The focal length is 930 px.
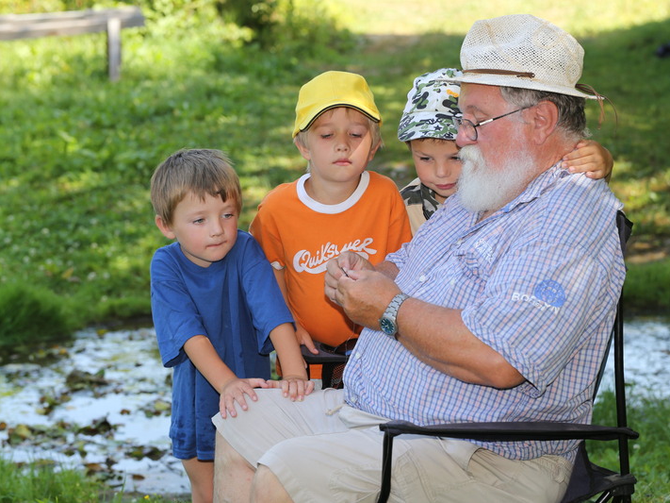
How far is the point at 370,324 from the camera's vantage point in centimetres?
262

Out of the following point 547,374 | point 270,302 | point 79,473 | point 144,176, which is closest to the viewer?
point 547,374

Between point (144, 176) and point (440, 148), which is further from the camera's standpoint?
point (144, 176)

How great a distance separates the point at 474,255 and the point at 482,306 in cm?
29

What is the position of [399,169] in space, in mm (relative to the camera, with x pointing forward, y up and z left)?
(8463, 749, -586)

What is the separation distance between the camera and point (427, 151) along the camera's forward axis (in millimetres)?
3331

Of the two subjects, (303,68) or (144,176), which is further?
(303,68)

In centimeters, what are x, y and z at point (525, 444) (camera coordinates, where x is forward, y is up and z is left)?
(251, -52, -52)

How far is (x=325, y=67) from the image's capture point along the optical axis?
1317 cm

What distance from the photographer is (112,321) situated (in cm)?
625

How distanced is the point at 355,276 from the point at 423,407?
0.42 meters

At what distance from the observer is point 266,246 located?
3.28 metres

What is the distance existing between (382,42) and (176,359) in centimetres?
1347

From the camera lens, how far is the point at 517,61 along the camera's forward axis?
2.63 metres

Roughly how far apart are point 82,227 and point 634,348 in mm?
4336

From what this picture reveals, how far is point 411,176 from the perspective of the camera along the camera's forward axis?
27.3 ft

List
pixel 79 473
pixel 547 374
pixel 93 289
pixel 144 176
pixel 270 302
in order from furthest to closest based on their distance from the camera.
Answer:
pixel 144 176 > pixel 93 289 > pixel 79 473 > pixel 270 302 > pixel 547 374

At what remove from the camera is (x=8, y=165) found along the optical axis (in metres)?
8.53

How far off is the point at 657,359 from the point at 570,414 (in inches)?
122

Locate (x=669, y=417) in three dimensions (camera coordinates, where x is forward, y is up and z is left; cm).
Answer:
(425, -76, -154)

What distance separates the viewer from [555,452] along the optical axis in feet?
8.51

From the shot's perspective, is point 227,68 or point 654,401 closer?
point 654,401

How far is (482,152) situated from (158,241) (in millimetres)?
4737
